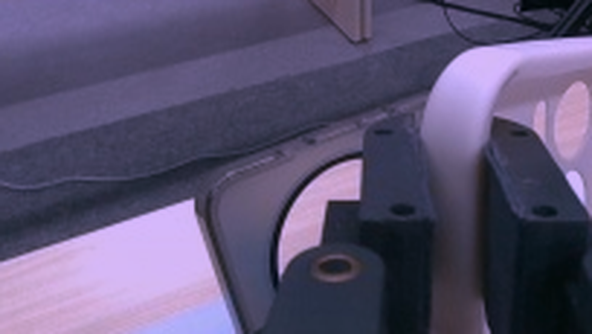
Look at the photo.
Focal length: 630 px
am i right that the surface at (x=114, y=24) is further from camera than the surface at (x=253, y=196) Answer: yes
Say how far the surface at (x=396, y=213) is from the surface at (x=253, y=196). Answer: 0.08 metres
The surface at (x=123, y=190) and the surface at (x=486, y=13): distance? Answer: 1.15 metres
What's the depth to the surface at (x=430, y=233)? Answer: 0.08 metres
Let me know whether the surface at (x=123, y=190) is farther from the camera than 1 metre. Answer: yes
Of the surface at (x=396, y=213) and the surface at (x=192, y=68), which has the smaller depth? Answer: the surface at (x=396, y=213)
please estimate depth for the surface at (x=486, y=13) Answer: 1.84 metres
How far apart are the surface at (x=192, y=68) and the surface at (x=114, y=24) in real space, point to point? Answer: 0.39 metres
